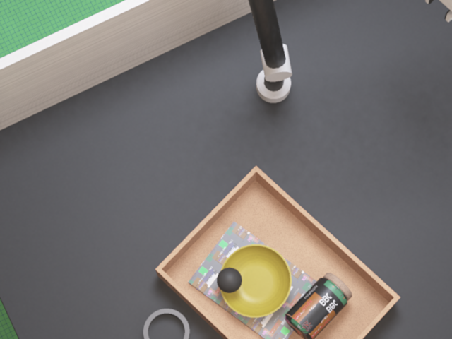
[INFO] the ball near column 229, row 280 grasp width (metres): 0.05
[INFO] the bowl near column 258, row 280 camera range (metres): 2.54
[INFO] the ball near column 229, row 280 depth (from camera) (metres): 2.47
[INFO] spatial distance the ball near column 229, row 280 to the jar near column 318, row 306 (metres): 0.19
